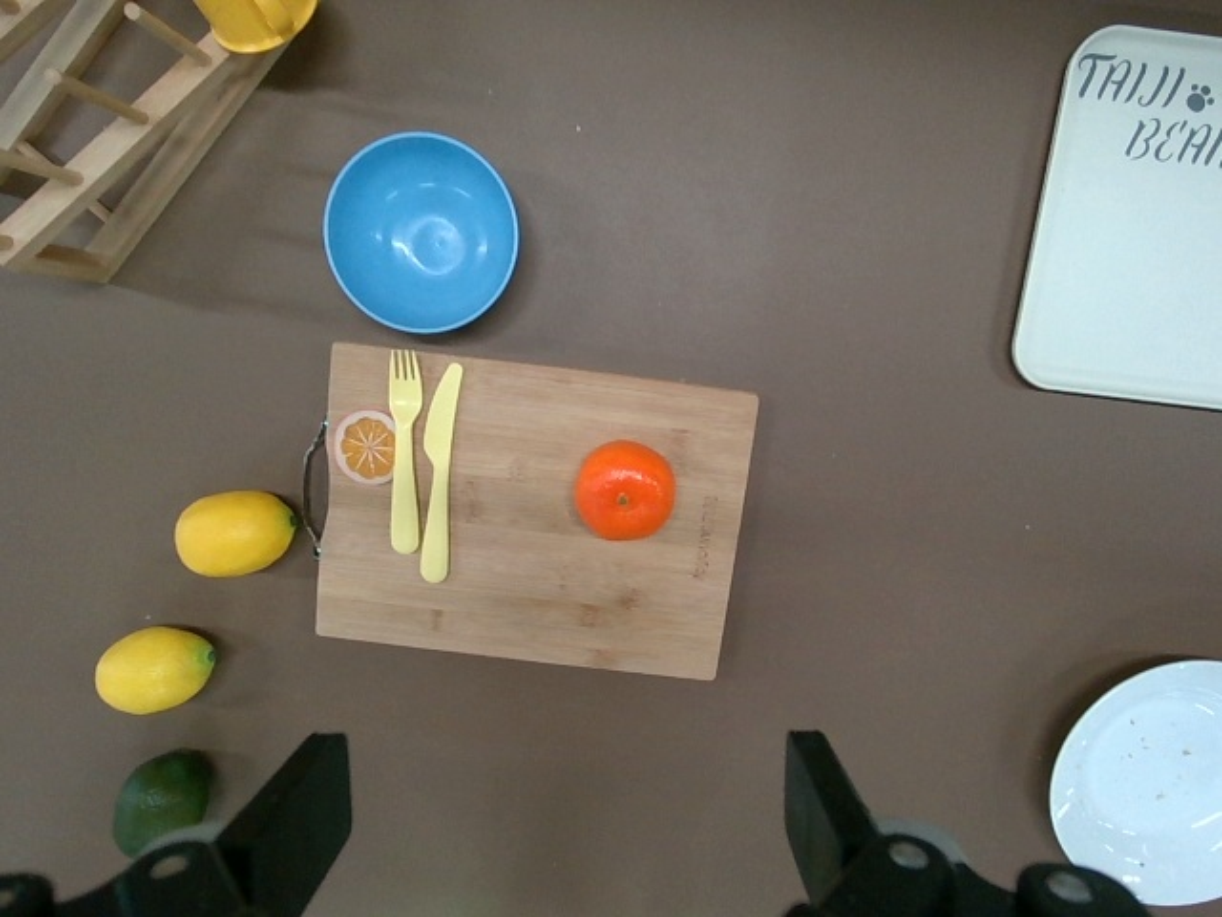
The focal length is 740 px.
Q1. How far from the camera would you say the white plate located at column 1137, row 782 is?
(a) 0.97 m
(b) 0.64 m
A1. (b) 0.64 m

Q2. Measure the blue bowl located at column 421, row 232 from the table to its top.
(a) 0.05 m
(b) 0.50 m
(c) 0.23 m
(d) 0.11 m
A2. (a) 0.05 m

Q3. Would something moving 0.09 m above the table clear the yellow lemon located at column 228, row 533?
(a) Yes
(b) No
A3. (a) Yes

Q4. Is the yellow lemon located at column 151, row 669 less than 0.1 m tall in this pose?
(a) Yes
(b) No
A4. (a) Yes

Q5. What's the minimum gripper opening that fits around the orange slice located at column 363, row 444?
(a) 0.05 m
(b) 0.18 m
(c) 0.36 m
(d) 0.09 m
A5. (a) 0.05 m

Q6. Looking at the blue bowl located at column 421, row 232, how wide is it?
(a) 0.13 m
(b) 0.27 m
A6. (a) 0.13 m

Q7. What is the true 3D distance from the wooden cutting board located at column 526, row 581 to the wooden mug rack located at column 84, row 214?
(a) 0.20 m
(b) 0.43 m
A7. (b) 0.43 m

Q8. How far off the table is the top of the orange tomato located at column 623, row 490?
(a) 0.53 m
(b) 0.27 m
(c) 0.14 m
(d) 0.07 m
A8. (d) 0.07 m

